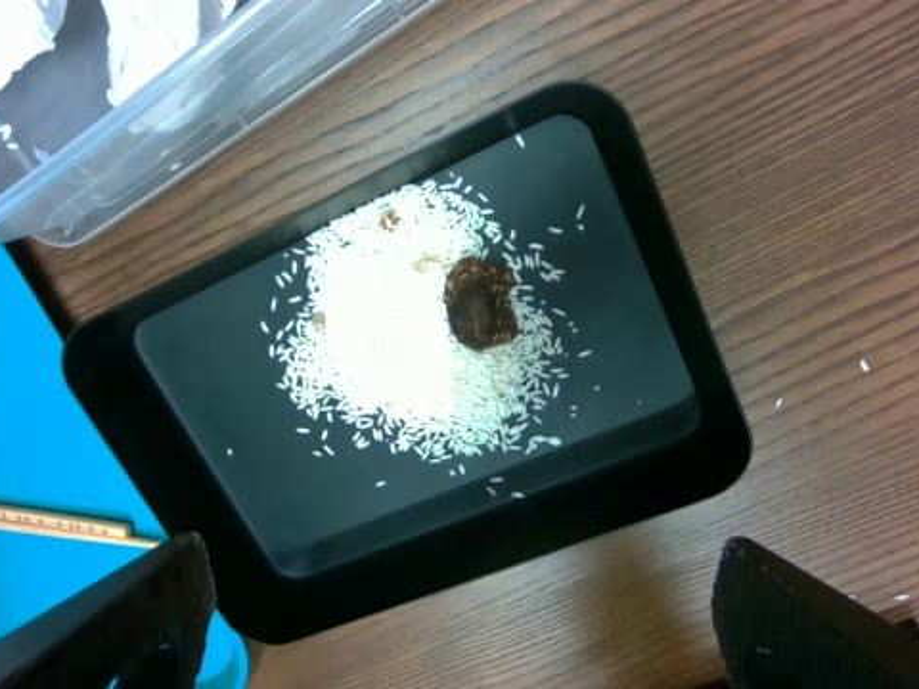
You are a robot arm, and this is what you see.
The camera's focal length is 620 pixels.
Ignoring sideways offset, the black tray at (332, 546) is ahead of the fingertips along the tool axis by 20 cm.
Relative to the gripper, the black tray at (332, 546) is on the left.
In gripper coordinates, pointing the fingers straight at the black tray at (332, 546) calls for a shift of 7 cm to the left and 18 cm down.
